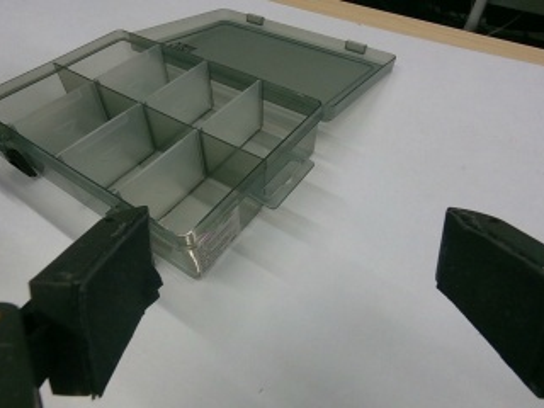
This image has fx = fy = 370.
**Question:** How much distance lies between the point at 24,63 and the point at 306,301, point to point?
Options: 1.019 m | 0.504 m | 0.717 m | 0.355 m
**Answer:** 0.355 m

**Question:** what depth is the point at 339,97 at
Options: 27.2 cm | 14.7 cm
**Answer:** 27.2 cm

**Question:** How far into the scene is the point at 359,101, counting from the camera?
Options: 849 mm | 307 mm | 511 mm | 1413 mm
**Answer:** 307 mm

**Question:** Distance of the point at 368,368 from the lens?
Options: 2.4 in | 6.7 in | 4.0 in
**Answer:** 6.7 in

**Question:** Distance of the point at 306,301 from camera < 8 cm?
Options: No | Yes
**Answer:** No

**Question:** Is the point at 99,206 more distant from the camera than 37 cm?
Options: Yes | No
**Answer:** No

